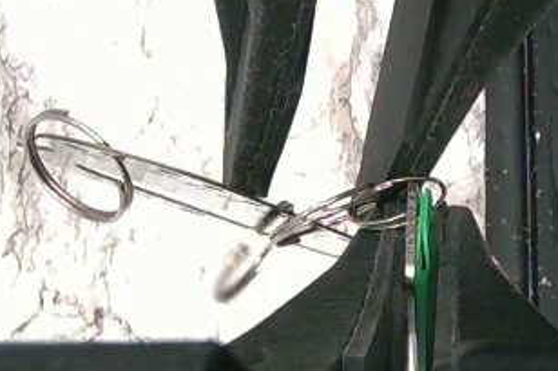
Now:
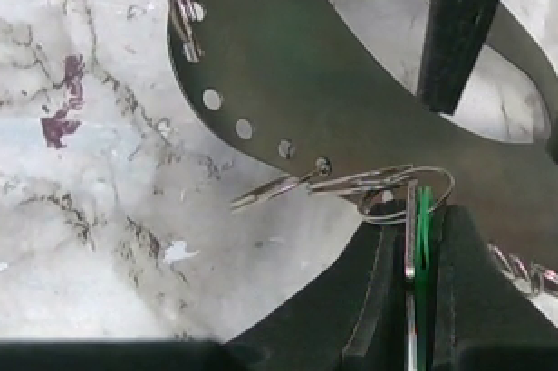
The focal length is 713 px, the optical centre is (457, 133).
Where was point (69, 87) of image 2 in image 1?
[98, 326]
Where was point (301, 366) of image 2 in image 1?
on the gripper
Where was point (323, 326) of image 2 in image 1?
on the gripper
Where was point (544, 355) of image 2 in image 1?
on the gripper
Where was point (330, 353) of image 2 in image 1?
on the gripper
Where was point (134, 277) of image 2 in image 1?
out of view
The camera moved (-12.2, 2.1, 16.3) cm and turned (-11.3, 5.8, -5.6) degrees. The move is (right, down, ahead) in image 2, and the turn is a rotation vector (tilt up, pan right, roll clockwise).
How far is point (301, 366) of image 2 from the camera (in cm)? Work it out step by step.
In image 1: it moves with the camera, so can't triangulate
Estimated depth ≈ 6.9 cm
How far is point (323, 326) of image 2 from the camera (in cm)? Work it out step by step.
In image 1: it moves with the camera, so can't triangulate
Estimated depth ≈ 8.3 cm
